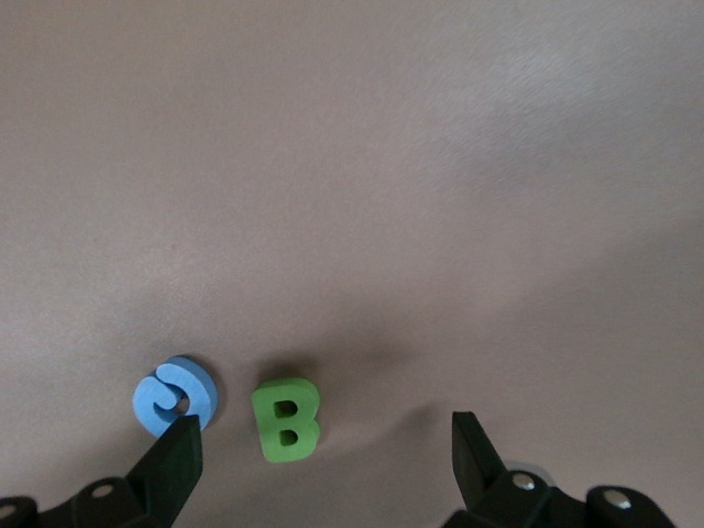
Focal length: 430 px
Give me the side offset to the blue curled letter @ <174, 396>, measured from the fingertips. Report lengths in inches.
left: 2.4 in
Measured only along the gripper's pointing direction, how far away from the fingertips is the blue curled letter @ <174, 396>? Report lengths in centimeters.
0.8 cm
